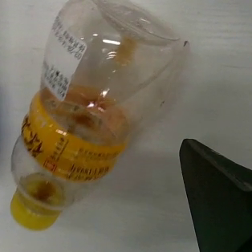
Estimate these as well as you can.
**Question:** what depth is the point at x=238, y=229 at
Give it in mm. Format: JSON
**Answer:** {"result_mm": 93}

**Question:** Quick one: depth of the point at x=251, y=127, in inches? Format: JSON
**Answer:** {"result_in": 7.5}

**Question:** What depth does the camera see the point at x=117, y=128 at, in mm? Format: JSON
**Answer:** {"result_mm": 174}

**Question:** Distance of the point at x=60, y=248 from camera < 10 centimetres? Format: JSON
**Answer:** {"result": false}

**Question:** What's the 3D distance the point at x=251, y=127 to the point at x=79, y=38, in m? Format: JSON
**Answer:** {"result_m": 0.119}

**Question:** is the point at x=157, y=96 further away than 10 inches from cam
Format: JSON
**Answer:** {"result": false}

